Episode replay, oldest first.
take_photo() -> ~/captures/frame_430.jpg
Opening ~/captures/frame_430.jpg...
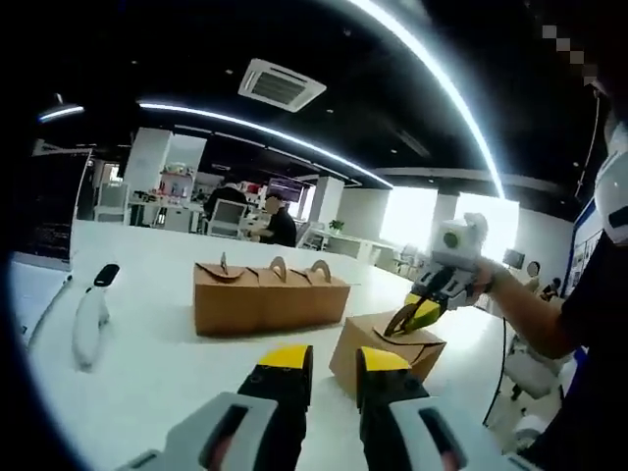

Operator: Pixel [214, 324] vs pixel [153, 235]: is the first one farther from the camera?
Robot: No.
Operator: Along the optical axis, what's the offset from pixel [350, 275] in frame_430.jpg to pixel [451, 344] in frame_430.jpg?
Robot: -48.9 centimetres.
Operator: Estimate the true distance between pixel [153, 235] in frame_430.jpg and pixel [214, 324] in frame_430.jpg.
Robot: 72.3 centimetres.
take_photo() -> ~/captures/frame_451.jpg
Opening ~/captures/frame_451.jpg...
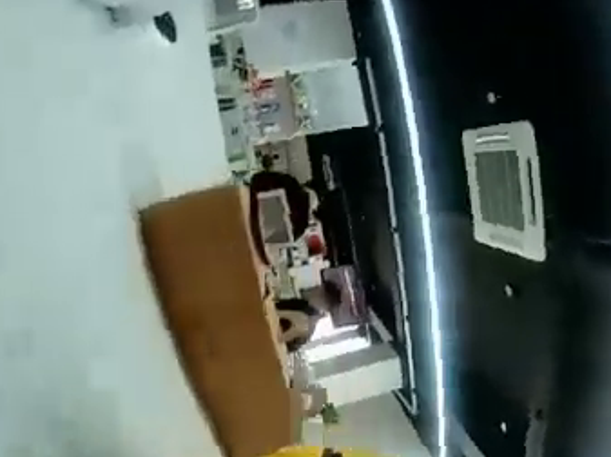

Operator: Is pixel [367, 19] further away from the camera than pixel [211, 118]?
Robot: Yes.
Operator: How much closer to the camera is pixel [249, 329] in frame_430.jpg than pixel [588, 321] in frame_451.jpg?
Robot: 160.9 centimetres.
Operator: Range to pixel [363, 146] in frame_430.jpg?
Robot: 363.7 centimetres.
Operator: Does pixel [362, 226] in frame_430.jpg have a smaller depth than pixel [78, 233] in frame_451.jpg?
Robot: No.
